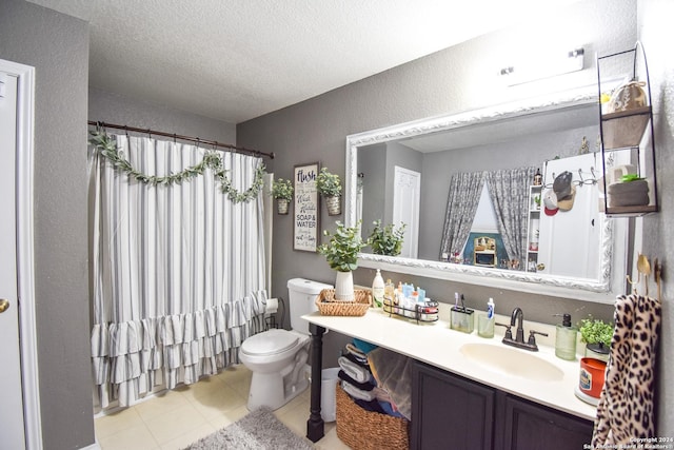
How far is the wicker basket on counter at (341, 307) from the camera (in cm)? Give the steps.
Edges: (315, 302), (371, 302)
True size ≈ 34.3 cm
Apparent size = 371 - 315 = 56 px
Focal length ≈ 290 px
Depth = focal length * true size / apparent size = 290 * 34.3 / 56 = 177.6 cm
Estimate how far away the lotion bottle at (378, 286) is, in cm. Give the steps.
Edges: (379, 268), (377, 307)
True size ≈ 25.6 cm
Apparent size = sqrt((379 - 377)^2 + (307 - 268)^2) = 39 px
Depth = focal length * true size / apparent size = 290 * 25.6 / 39 = 190.4 cm
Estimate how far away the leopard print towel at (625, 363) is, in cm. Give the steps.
Edges: (646, 295), (619, 449)
True size ≈ 40.0 cm
Apparent size = sqrt((646 - 619)^2 + (449 - 295)^2) = 156 px
Depth = focal length * true size / apparent size = 290 * 40.0 / 156 = 74.4 cm
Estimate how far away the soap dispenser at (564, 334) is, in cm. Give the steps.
Edges: (567, 313), (564, 360)
True size ≈ 20.4 cm
Apparent size = sqrt((567 - 564)^2 + (360 - 313)^2) = 47 px
Depth = focal length * true size / apparent size = 290 * 20.4 / 47 = 125.9 cm
